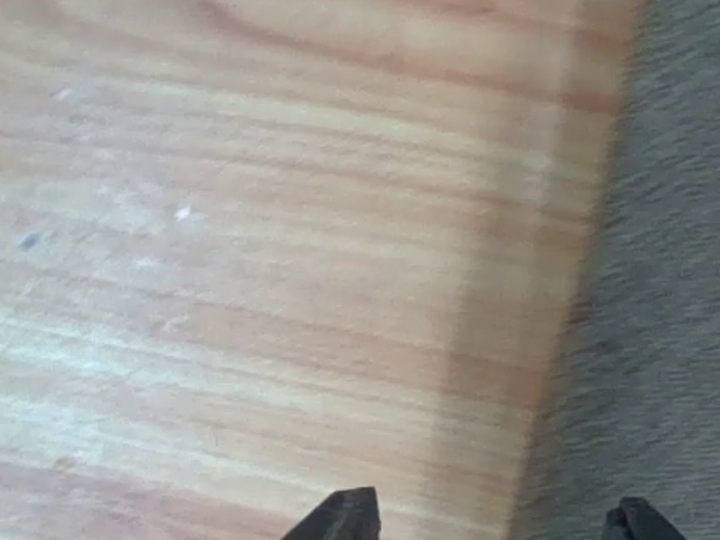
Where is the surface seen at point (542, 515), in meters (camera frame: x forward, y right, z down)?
(0.190, 0.033, 0.044)

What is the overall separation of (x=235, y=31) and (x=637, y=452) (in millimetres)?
96

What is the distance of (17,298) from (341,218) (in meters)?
0.055

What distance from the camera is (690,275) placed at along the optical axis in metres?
0.181

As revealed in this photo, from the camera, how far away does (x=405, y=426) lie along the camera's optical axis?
0.189 metres

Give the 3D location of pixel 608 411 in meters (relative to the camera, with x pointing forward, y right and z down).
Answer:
(0.186, 0.043, 0.024)

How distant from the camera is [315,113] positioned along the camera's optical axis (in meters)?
0.181

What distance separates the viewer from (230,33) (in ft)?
0.591

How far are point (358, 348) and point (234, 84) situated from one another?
0.154ft

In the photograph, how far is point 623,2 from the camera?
175 millimetres

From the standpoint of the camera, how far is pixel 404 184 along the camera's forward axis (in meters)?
0.182

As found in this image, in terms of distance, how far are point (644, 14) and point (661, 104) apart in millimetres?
14

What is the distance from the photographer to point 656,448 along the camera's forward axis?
18.6 cm

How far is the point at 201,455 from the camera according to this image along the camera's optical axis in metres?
0.192

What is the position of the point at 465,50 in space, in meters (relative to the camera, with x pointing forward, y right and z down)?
(0.178, 0.017, -0.034)

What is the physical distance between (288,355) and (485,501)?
0.043m

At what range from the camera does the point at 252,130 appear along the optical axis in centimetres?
18.2

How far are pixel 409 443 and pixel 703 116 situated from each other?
7.4 cm
